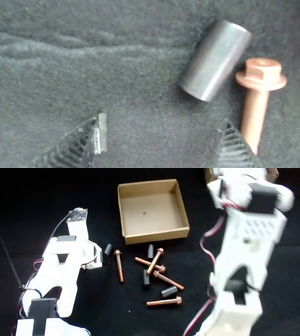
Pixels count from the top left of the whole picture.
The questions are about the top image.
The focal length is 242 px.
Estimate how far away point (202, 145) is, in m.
0.14
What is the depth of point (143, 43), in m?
0.12
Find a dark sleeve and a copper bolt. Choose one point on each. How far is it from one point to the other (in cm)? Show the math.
Dark sleeve: at (215, 60), depth ≈ 11.4 cm
Copper bolt: at (257, 97), depth ≈ 12.6 cm
Gap in the image plane ≈ 3.2 cm
Depth gap = 12.6 − 11.4 = 1.2 cm
Distance = √(gap in the image plane² + depth gap²) = √(3.2² + 1.2²) = 3.4 cm
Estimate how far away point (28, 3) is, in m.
0.12
